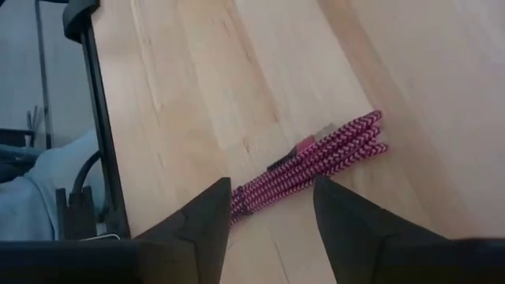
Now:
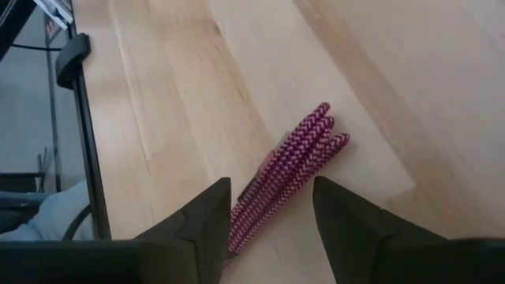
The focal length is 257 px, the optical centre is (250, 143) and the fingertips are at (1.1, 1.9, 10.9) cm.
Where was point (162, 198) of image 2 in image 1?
[171, 147]
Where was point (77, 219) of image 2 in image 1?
[87, 163]
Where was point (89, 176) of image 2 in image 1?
[99, 124]
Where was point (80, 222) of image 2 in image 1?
[92, 165]
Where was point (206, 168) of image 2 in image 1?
[212, 121]
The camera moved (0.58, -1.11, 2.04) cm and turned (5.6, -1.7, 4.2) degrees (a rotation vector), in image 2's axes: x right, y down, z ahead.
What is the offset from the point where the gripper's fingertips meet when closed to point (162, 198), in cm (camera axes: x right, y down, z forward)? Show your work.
Match in image 1: (171, 147)
Lens distortion: small
Corrected for the turn = (171, 147) rotated by (-5.6, 1.7, -4.2) degrees = (180, 178)
Parallax in y = 178 - 198 = -20 px
Pixels from centre = 178 - 143 = 35 px
Depth = (focal length × move down - pixels from centre × move ahead) / parallax = (257 × (-1.11) - 35 × 2.04) / (-20) = (-285.27 - 71.4) / (-20) = -356.67 / (-20) = 17.8 cm
Right of the camera = (x - centre x) × depth / focal length = (162 - 250) × 17.8 / 257 = -6.1 cm
Down from the camera = (y - centre y) × depth / focal length = (198 - 143) × 17.8 / 257 = 3.8 cm
Offset = (right, down, depth) - fingertips = (-6.1, 3.8, 17.8) - (1.1, 1.9, 10.9) = (-7.2, 1.9, 6.9) cm
Is that point where the fingertips would close? no
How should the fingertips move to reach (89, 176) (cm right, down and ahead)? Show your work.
Match in image 1: (99, 124)
Lens distortion: small
Corrected for the turn = (99, 124) rotated by (-5.6, 1.7, -4.2) degrees = (109, 160)
Parallax in x = 109 - 89 = 20 px
Pixels from centre = 109 - 250 = -141 px
Depth = (focal length × move right - pixels from centre × move ahead) / parallax = (257 × 0.58 - (-141) × 2.04) / 20 = (149.06 - (-287.64)) / 20 = 436.7 / 20 = 21.8 cm
Right of the camera = (x - centre x) × depth / focal length = (89 - 250) × 21.8 / 257 = -13.7 cm
Down from the camera = (y - centre y) × depth / focal length = (176 - 143) × 21.8 / 257 = 2.8 cm
Offset = (right, down, depth) - fingertips = (-13.7, 2.8, 21.8) - (1.1, 1.9, 10.9) = (-14.8, 0.9, 10.9) cm
Is that point where the fingertips would close? no
